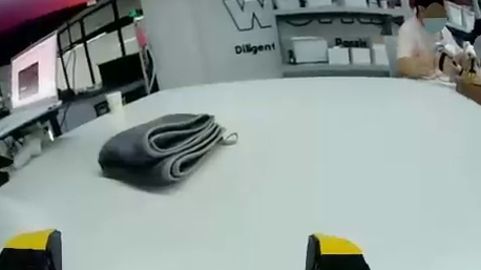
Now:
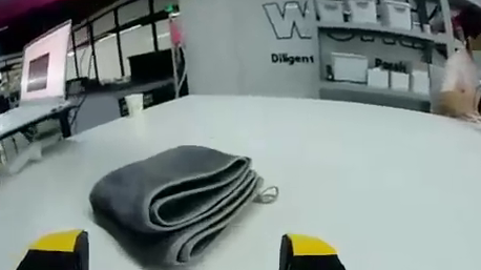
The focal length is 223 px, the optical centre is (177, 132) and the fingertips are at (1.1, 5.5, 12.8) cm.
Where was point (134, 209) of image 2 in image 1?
[136, 147]
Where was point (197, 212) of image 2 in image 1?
[179, 145]
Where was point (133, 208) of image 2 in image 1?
[135, 147]
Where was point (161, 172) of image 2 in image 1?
[151, 124]
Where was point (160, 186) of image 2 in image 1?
[152, 127]
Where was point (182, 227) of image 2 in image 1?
[170, 154]
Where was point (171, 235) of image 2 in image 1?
[163, 159]
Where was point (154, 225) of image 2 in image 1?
[153, 151]
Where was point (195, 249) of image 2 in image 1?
[182, 168]
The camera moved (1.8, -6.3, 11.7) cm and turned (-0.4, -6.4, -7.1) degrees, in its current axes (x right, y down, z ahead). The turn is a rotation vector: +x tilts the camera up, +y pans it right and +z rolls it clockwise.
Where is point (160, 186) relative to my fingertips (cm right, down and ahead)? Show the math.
Same point in image 1: (152, 127)
Lens distortion: small
Corrected for the turn = (152, 127) rotated by (0.4, 6.4, 7.1) degrees = (178, 124)
Disparity in y = 124 - 186 = -62 px
Pixels from centre = 124 - 132 = -8 px
Depth = (focal length × move down - pixels from centre × move ahead) / disparity = (223 × (-6.3) - (-8) × 11.7) / (-62) = (-1404.9 - (-93.6)) / (-62) = -1311.3 / (-62) = 21.1 cm
Right of the camera = (x - centre x) × depth / focal length = (160 - 177) × 21.1 / 223 = -1.6 cm
Down from the camera = (y - centre y) × depth / focal length = (186 - 132) × 21.1 / 223 = 5.1 cm
From the fingertips = (right, down, depth) - fingertips = (-1.6, 5.1, 21.1) - (1.1, 5.5, 12.8) = (-2.7, -0.4, 8.3) cm
If I closed now, would that point be between the fingertips? no
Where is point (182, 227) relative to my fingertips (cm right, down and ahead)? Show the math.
Same point in image 1: (170, 154)
Lens distortion: too large to triangulate
Estimated depth ≈ 20.1 cm
Right of the camera ≈ 0.4 cm
Down from the camera ≈ 9.1 cm
From the fingertips = (right, down, depth) - fingertips = (0.4, 9.1, 20.1) - (1.1, 5.5, 12.8) = (-0.7, 3.6, 7.3) cm
If I closed now, would that point be between the fingertips? no
